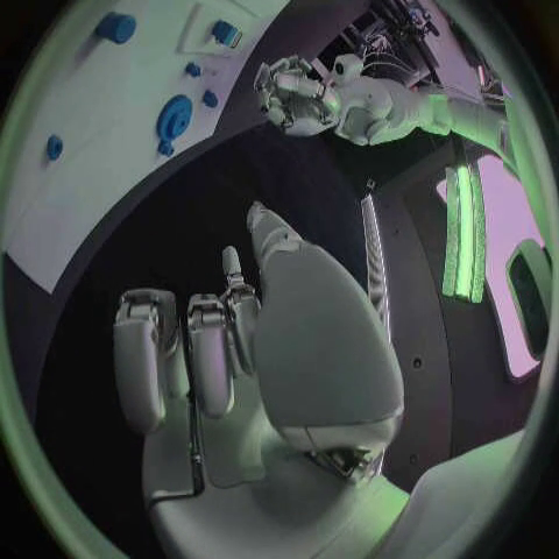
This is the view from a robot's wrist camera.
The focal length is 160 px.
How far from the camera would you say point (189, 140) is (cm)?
About 23.2 centimetres.

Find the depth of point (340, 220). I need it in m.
Approximately 1.591 metres.

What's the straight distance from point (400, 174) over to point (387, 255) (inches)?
Around 52.9 inches, point to point.

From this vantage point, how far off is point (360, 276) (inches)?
Roughly 60.9 inches.

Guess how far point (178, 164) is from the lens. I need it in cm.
The depth is 26.0 centimetres.

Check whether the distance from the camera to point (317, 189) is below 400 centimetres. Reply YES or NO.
YES

